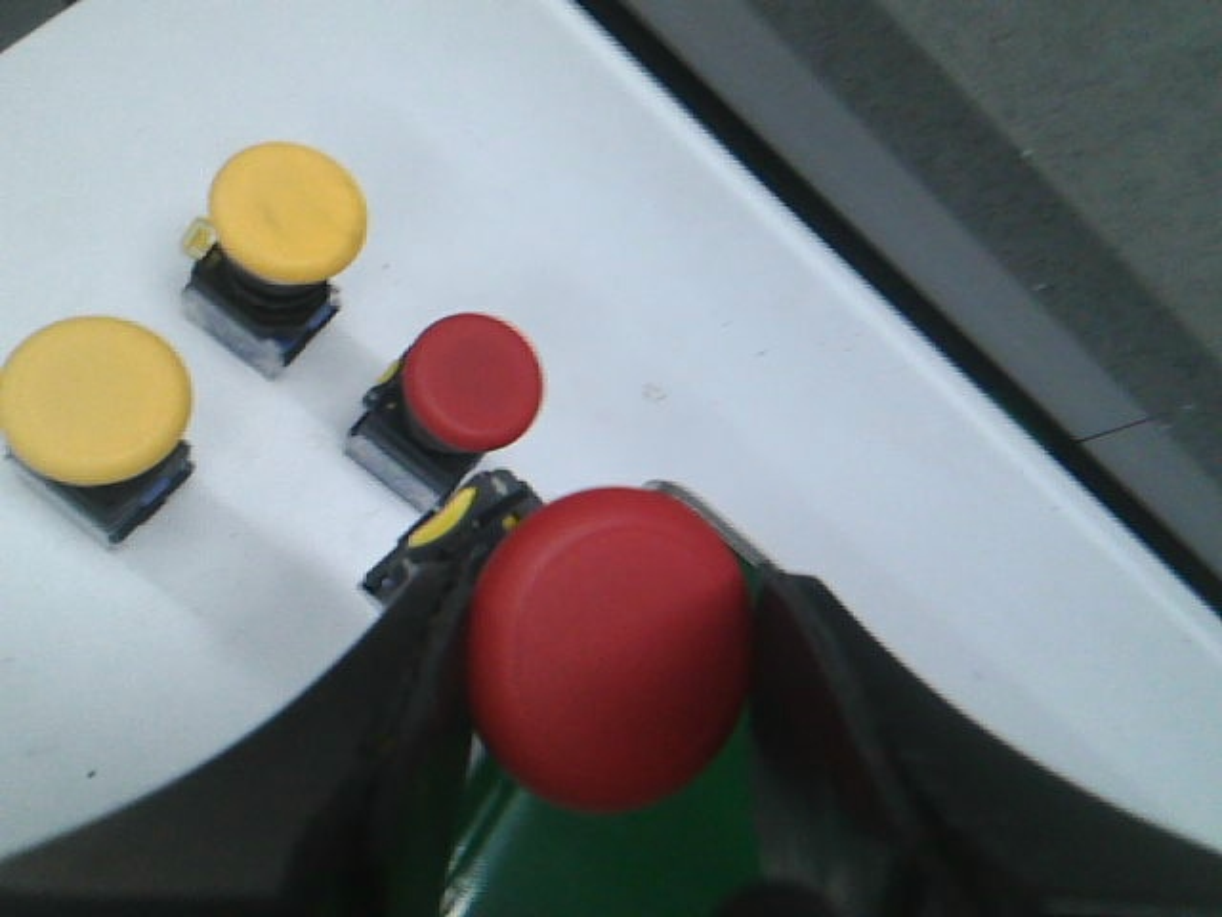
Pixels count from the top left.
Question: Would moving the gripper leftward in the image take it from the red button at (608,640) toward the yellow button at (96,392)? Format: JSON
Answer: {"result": "yes"}

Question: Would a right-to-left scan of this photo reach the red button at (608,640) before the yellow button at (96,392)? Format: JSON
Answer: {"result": "yes"}

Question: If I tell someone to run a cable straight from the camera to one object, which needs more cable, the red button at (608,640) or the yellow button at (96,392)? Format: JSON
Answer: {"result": "the yellow button"}

